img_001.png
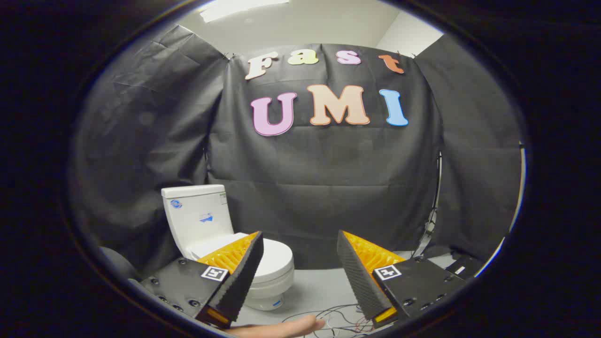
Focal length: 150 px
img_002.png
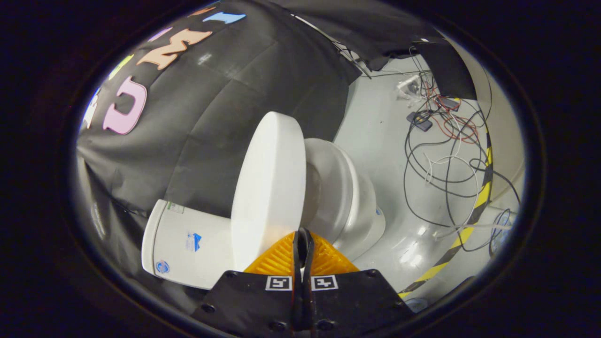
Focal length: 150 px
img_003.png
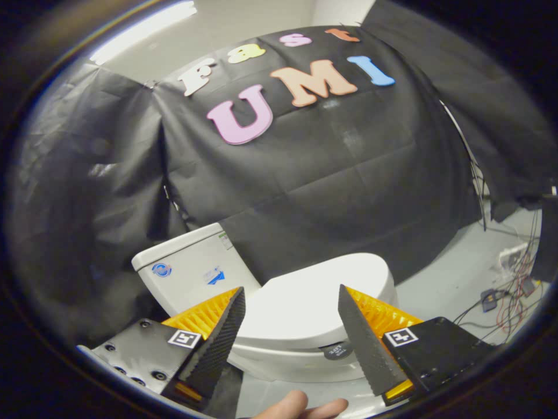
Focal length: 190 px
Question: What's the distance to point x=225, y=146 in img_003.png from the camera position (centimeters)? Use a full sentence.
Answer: Measured from the camera, point x=225, y=146 in img_003.png is 82.4 centimeters away.

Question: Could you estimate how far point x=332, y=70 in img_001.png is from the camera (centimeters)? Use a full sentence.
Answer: The depth of point x=332, y=70 in img_001.png is 76.9 centimeters.

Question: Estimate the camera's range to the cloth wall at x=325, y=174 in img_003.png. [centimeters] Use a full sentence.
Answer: The cloth wall at x=325, y=174 in img_003.png appears at a camera distance of 73.1 centimeters.

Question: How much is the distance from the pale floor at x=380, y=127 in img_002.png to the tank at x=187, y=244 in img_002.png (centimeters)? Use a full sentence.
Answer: The actual distance between the pale floor at x=380, y=127 in img_002.png and the tank at x=187, y=244 in img_002.png is close to 88.3 centimeters.

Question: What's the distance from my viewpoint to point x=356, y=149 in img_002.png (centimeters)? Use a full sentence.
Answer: The distance from the camera to point x=356, y=149 in img_002.png is 67.4 centimeters.

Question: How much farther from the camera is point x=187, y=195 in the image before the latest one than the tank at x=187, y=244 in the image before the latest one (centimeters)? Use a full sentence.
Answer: Depth-wise, point x=187, y=195 in the image before the latest one exceeds the tank at x=187, y=244 in the image before the latest one by 27.4 centimeters.

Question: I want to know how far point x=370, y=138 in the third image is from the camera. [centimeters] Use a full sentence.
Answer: The distance from the camera to point x=370, y=138 in the third image comes out to 67.4 centimeters.

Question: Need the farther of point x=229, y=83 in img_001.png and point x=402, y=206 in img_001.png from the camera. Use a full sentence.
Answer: Of the two, point x=229, y=83 in img_001.png and point x=402, y=206 in img_001.png, the farther is point x=229, y=83 in img_001.png.

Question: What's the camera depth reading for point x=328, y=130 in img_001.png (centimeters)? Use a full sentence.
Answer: From the lens, point x=328, y=130 in img_001.png is about 79.6 centimeters away.

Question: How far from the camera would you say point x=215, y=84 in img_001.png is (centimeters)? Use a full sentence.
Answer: Relative to the camera, point x=215, y=84 in img_001.png sits at a depth of 83.6 centimeters.

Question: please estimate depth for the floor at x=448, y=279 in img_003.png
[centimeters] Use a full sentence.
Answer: From where the picture was taken, the floor at x=448, y=279 in img_003.png is about 49.0 centimeters away.

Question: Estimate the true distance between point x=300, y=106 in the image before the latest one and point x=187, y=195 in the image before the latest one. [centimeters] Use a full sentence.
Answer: The segment joining point x=300, y=106 in the image before the latest one and point x=187, y=195 in the image before the latest one has a length of 72.7 centimeters.

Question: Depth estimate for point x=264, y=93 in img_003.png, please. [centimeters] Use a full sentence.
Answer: Along the camera's viewing axis, point x=264, y=93 in img_003.png is 72.8 centimeters out.

